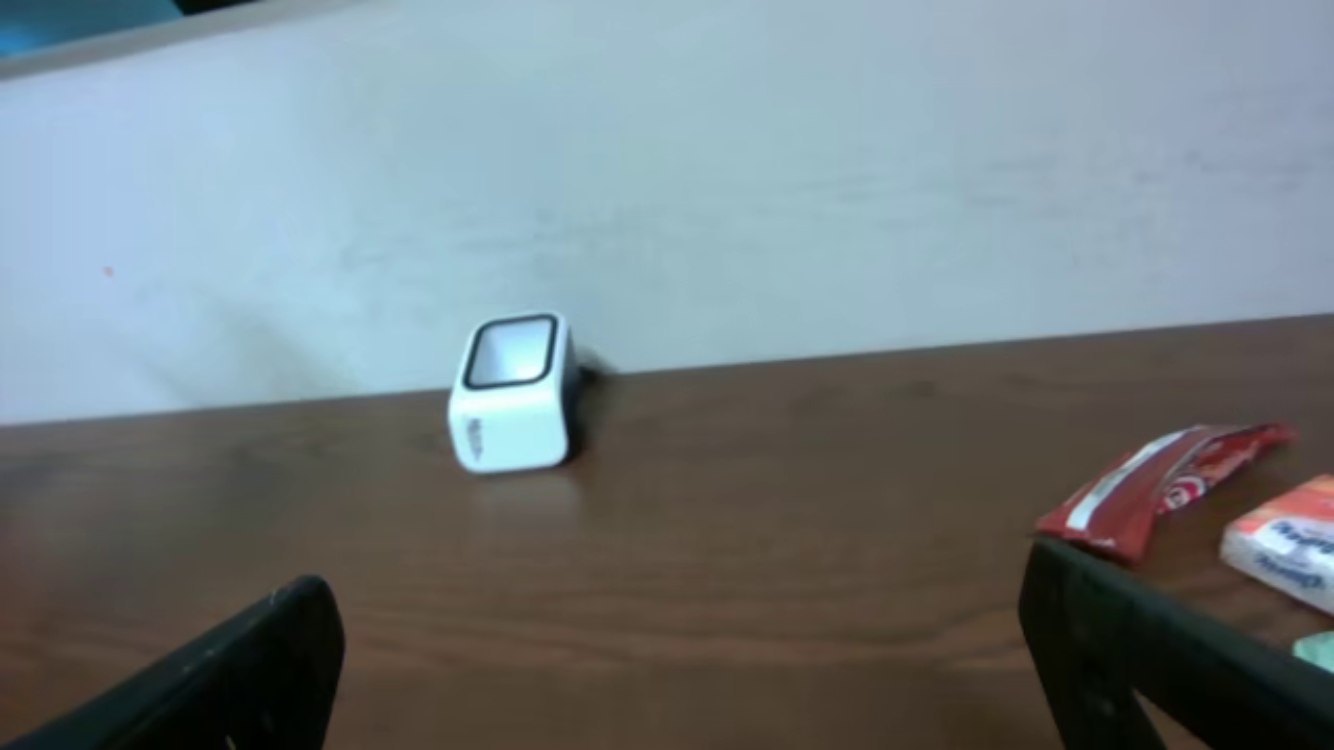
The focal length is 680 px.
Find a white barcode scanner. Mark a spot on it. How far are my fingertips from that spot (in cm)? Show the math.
Where the fingertips would meet: at (659, 620), depth ≈ 9.5 cm
White barcode scanner: at (511, 392), depth ≈ 50.0 cm
Ahead = object depth − fingertip depth = 50.0 − 9.5 = 40.5 cm
Right of the fingertips ≈ -11.0 cm
Down from the fingertips ≈ -2.0 cm
Straight-line distance = √(ahead² + right² + down²) = √(40.5² + (-11.0)² + (-2.0)²) = 42.0 cm
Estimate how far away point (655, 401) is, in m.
0.597
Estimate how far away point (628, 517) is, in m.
0.448
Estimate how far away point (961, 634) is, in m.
0.322
